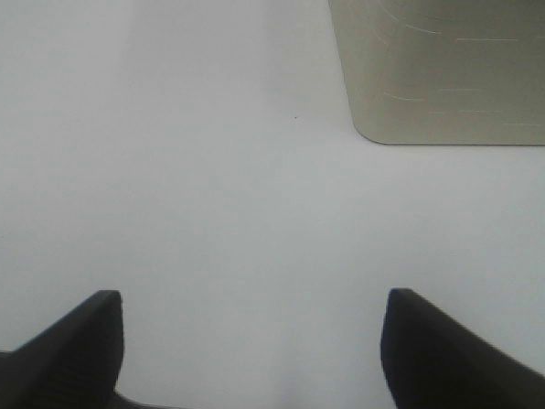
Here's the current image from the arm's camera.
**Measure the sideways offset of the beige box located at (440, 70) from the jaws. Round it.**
right: 15 centimeters

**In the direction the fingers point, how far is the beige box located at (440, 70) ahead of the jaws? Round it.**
about 26 centimeters

